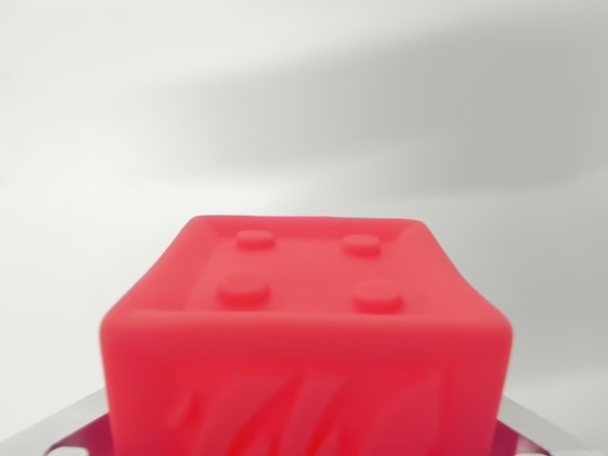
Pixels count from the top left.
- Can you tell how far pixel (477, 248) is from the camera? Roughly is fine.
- 0.25 m.
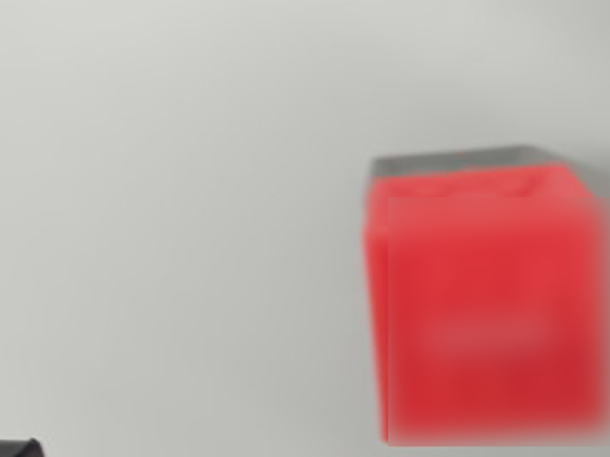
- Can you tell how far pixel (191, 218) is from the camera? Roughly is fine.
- 0.31 m.
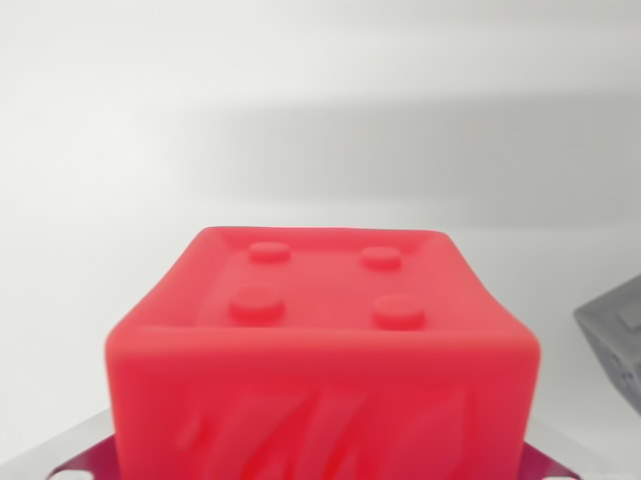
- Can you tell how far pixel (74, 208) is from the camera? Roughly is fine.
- 0.25 m.
